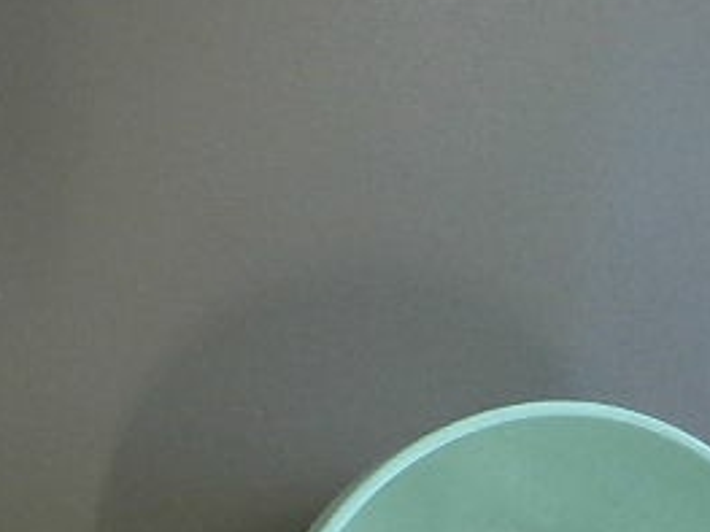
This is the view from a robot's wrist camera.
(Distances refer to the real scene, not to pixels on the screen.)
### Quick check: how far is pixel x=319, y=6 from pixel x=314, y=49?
About 0.012 metres

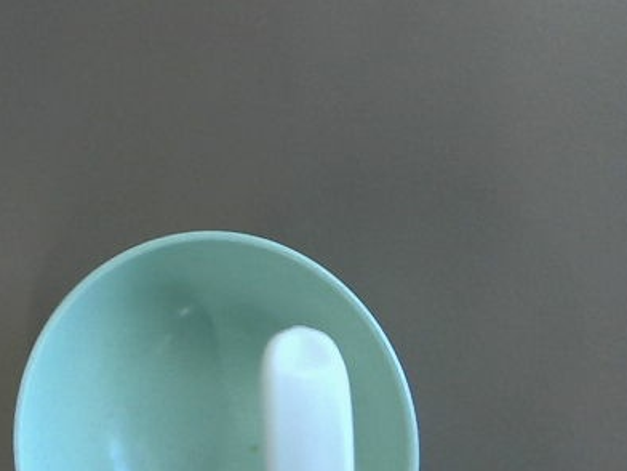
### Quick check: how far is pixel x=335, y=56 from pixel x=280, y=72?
About 0.023 metres

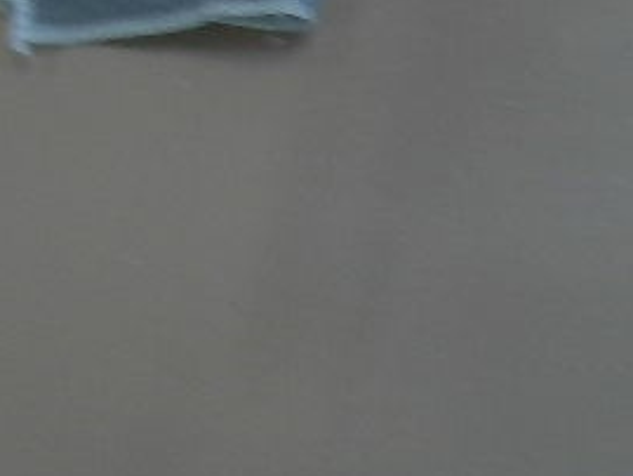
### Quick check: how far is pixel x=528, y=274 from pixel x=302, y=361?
About 0.079 metres

